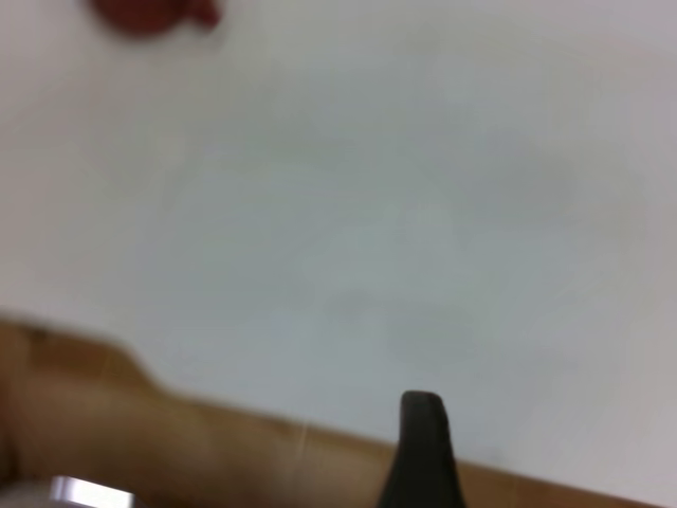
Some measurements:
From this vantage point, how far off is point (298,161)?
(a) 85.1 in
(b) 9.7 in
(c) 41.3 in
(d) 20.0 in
(d)
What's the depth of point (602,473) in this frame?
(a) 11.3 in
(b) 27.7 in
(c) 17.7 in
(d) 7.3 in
(c)
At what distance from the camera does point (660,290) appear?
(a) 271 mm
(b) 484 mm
(b)
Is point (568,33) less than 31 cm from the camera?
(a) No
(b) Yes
(a)
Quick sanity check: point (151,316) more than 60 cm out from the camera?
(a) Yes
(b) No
(b)
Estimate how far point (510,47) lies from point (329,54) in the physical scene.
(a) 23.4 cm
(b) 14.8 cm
(b)
